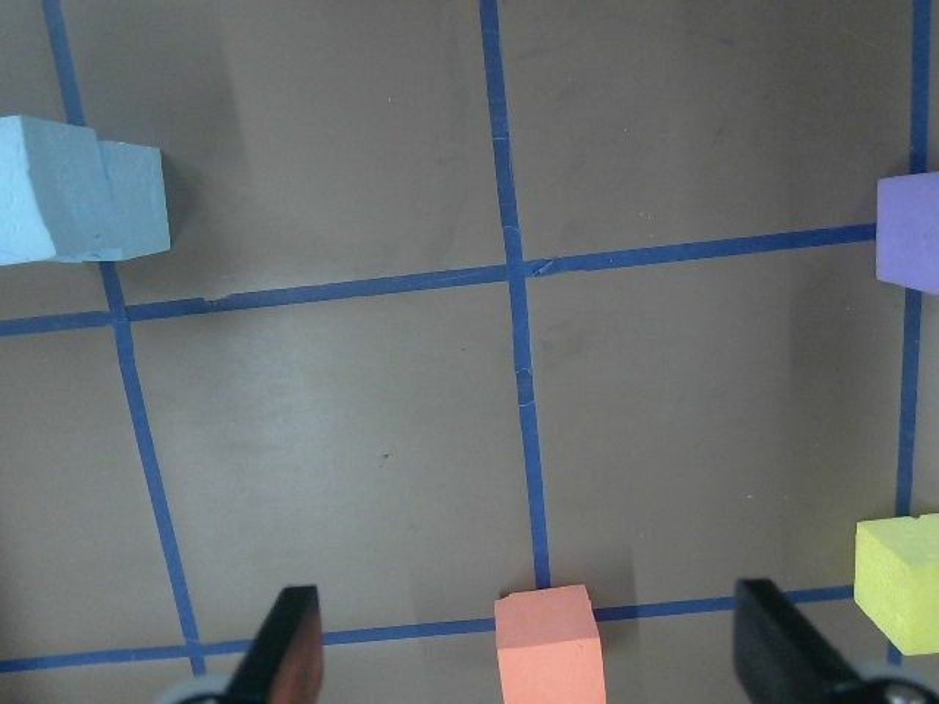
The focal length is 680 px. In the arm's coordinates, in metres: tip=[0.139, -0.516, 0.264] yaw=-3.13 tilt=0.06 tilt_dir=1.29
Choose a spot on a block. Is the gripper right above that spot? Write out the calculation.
Block: pixel (546, 629)
Going straight down, the gripper lands at: (499, 372)
Error right in the picture ≈ 0.024 m
Error up in the picture ≈ -0.151 m
Picture right, in the arm's axes = (cos(yaw), sin(yaw)) = (cos(-3.13), sin(-3.13)) = (-1.000, -0.012)
Picture up, in the arm's axes = (-sin(yaw), cos(yaw)) = (0.012, -1.000)
Move = error right × picture right + error up × picture up = 0.024 × (-1.000, -0.012) + (-0.151) × (0.012, -1.000) = (-0.026, 0.151) m
Goal = tip + move = (0.139, -0.516) + (-0.026, 0.151) = (0.113, -0.365) m
Distance to move = √((-0.026)² + 0.151²) = 0.153 m
Lined up (within 0.02 m)? 0.153 ≥ 0.02, so no
